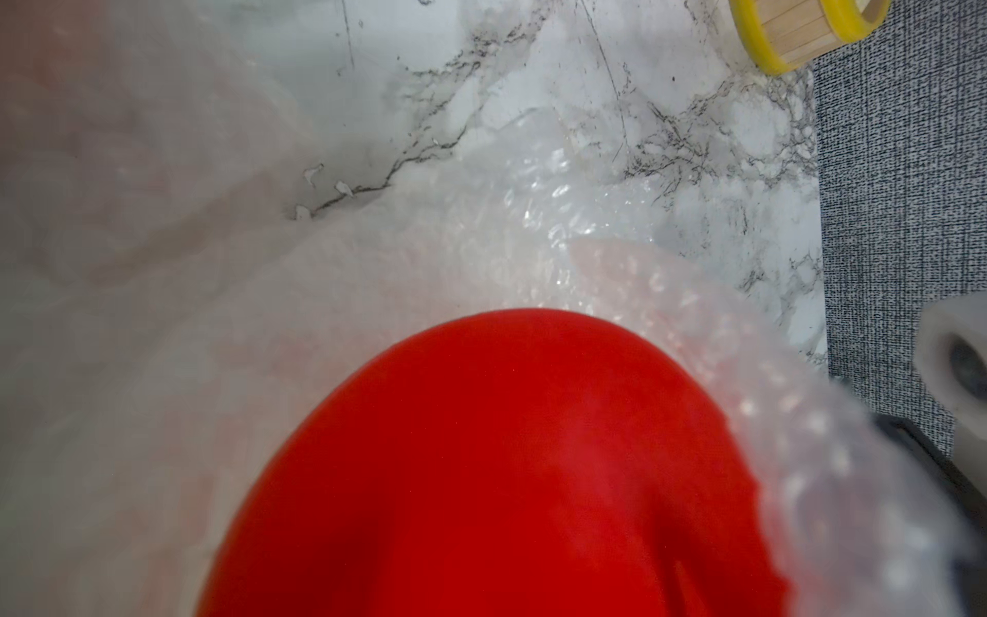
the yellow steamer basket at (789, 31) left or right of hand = right
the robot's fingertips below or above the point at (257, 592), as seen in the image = above
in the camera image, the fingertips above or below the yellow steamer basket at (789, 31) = below
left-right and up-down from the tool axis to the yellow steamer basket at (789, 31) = 22.2 centimeters right, then 15.2 centimeters up
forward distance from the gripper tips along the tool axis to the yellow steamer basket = 26.9 centimeters
